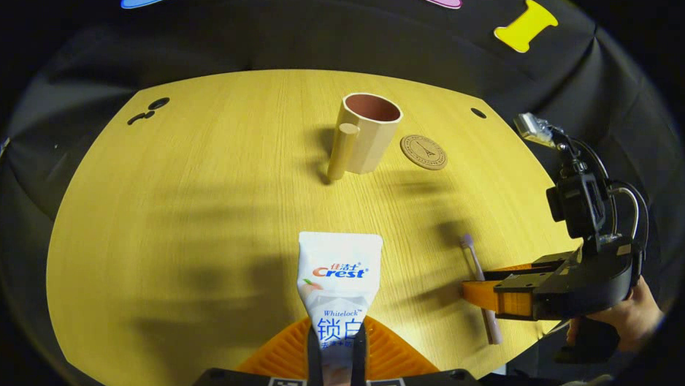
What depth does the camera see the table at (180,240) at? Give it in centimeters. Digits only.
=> 22.9
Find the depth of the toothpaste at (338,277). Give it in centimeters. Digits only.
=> 12.8
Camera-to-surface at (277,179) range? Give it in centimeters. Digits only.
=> 31.3
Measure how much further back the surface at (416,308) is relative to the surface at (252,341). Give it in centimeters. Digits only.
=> 5.7
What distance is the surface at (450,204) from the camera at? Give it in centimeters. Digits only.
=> 35.2
